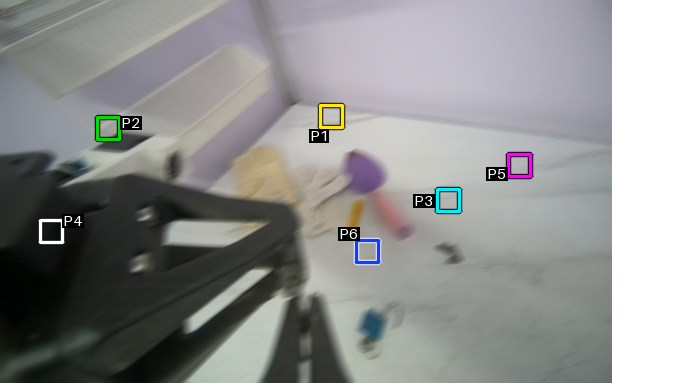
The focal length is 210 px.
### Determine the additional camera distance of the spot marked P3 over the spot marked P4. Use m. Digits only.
0.290

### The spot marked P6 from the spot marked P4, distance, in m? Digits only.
0.339

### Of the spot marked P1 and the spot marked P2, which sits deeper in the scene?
spot marked P1

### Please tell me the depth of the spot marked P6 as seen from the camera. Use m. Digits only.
0.340

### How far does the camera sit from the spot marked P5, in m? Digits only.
0.353

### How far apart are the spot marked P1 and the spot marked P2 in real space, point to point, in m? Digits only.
0.496

